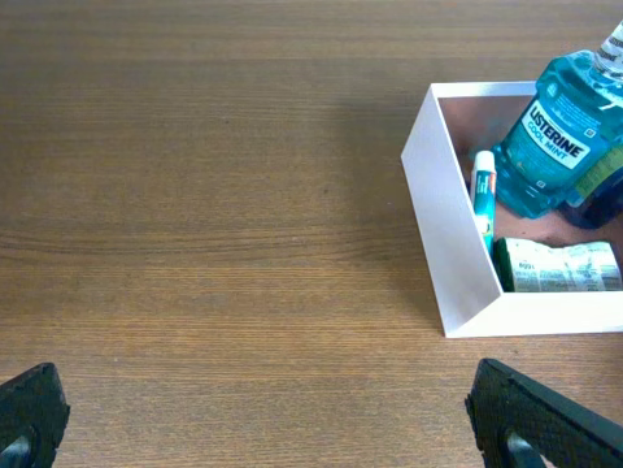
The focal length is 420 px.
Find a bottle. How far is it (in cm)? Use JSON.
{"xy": [588, 108], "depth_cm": 29.4}
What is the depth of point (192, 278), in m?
0.36
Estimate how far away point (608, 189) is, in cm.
34.1
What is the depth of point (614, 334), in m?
0.34
